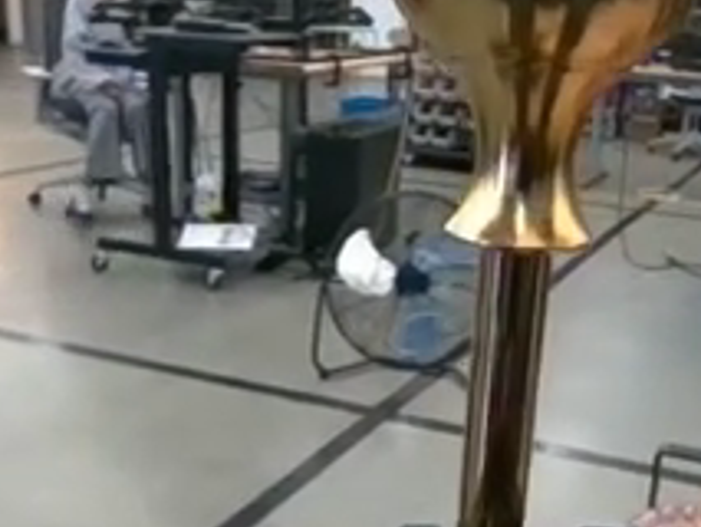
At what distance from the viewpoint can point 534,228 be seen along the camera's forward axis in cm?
9.6

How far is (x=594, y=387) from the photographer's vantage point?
3.332 m

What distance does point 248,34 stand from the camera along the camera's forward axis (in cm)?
416.1

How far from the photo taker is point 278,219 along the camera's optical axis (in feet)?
14.595

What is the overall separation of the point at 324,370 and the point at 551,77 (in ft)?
10.855

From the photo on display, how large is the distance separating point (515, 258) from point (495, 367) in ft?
0.034

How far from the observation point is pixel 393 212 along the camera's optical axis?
3.582m

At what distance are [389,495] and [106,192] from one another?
9.998 feet

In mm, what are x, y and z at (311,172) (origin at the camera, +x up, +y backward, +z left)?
(345, -4269, 148)

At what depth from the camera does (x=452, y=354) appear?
3383 mm

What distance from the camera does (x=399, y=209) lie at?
373.6 centimetres

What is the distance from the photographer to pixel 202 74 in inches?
164.90

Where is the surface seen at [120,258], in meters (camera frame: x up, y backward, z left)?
(0.010, -4.517, 0.948)

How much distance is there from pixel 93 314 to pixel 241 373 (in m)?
0.760

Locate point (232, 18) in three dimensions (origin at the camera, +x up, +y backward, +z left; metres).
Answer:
(0.953, -4.370, 0.458)

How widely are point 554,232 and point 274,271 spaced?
4310 millimetres

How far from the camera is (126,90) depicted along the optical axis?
467.1 cm

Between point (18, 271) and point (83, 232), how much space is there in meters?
0.652
